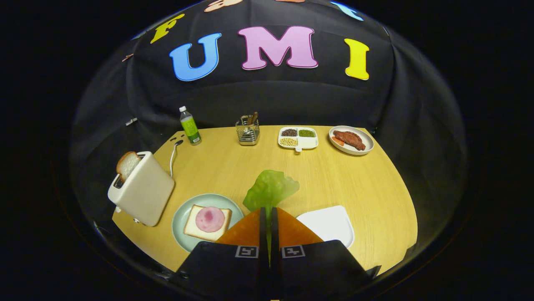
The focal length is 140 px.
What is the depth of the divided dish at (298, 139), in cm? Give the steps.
True span ≈ 16.3 cm
Edges: (278, 139), (318, 139)
Span in pixels = 318 - 278 = 40 px
Distance from the camera = focal length · true span / span in pixels = 140 · 16.3 / 40 = 57.0 cm
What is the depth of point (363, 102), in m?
0.622
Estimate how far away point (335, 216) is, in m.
0.265
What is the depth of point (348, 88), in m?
0.571
